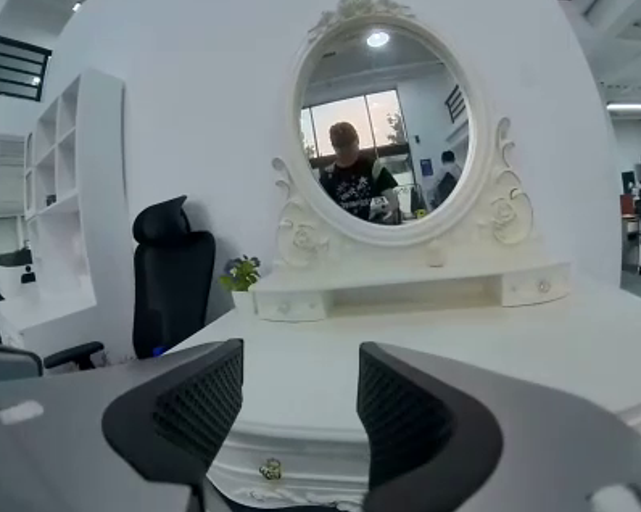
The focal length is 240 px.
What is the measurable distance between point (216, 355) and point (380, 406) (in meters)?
0.069

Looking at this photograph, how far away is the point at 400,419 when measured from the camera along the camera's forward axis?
0.081 metres

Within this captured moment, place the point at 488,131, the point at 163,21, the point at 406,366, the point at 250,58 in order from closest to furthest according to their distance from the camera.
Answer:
the point at 406,366
the point at 488,131
the point at 250,58
the point at 163,21

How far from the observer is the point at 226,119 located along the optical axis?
720 mm

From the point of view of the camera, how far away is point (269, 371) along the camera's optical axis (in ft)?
1.275

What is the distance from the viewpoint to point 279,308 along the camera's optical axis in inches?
22.14

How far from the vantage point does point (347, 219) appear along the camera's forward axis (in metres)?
0.592

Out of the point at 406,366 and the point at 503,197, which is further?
the point at 503,197

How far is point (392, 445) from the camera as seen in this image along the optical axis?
0.085 m

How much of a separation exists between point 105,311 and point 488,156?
147.3 centimetres

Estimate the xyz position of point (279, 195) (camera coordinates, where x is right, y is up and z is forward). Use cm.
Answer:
(-12.4, 18.3, 71.3)

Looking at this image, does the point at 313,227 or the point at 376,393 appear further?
the point at 313,227

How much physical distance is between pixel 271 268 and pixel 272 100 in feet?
1.743

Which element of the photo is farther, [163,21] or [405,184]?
[163,21]

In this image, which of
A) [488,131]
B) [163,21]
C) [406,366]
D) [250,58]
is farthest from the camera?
[163,21]

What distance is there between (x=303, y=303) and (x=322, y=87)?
572mm

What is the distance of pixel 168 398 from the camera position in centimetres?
5.4

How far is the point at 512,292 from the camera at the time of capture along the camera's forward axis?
43.2cm

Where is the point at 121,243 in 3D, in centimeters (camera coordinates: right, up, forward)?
(-94.6, 3.5, 95.4)

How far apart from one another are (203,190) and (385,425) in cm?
90.6

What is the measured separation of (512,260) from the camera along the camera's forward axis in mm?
470

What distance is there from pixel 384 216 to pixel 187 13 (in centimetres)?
123.7

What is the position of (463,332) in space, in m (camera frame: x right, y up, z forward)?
(0.255, -0.141, 0.403)
